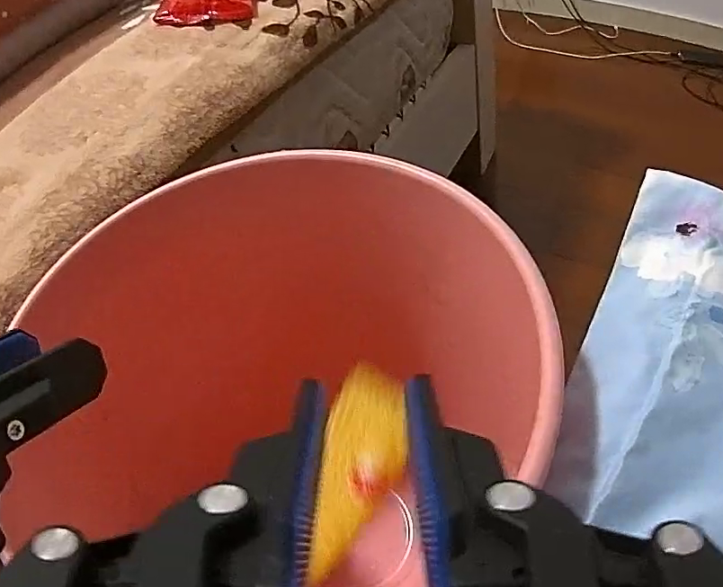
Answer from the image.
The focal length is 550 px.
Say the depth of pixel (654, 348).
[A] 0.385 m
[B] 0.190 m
B
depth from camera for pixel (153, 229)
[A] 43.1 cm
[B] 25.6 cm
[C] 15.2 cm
B
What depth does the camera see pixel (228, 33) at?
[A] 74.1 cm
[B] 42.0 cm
B
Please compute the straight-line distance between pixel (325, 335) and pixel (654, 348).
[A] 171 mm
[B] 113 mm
A
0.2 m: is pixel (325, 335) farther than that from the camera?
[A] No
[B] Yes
B
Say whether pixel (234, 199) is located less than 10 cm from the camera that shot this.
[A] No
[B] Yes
A
